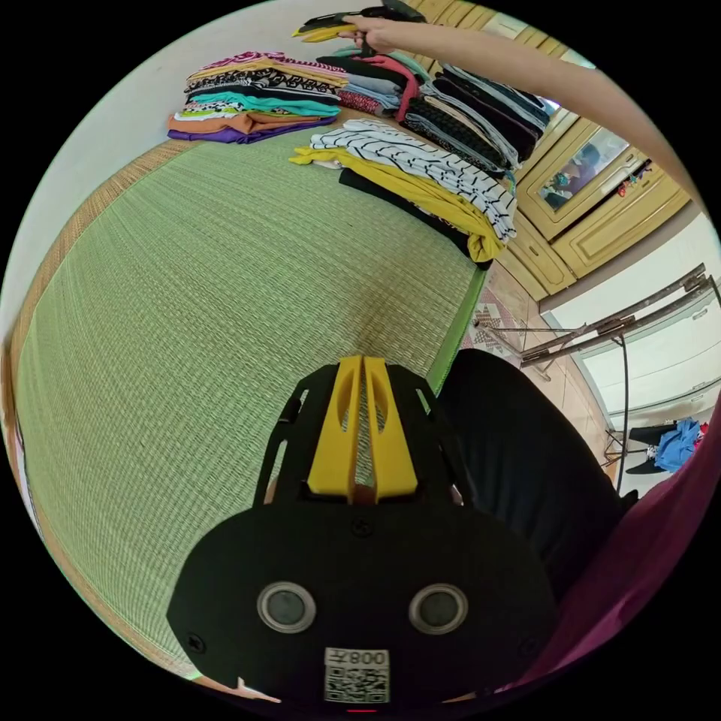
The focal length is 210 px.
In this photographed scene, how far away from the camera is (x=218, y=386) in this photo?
0.767 ft

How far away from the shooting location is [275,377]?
0.251m

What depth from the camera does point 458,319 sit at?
1.087 ft

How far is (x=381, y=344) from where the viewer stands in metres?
0.289

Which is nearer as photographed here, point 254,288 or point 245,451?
point 245,451

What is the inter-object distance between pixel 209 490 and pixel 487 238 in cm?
59.6

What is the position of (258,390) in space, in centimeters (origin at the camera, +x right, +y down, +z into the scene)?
(-12.9, 2.9, 24.3)

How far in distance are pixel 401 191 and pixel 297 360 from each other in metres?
0.379

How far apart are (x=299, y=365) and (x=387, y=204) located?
1.308 feet

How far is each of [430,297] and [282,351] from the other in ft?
0.818

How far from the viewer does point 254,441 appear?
0.228 metres

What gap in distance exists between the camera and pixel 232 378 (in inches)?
9.44

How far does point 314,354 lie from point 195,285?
22.6 cm

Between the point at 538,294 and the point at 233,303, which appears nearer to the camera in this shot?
the point at 233,303

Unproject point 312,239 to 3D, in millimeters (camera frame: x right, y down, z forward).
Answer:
(-87, -219, 318)

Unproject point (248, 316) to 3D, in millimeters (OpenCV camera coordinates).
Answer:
(-158, -70, 263)

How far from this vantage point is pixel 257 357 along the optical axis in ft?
0.831

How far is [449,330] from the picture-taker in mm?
317

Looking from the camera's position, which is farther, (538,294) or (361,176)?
(538,294)

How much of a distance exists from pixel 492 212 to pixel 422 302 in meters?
0.258

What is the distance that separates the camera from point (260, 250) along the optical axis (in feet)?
0.948

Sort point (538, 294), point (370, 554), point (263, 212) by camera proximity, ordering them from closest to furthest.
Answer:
point (370, 554) < point (263, 212) < point (538, 294)

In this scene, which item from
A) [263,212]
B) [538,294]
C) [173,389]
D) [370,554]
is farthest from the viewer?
[538,294]
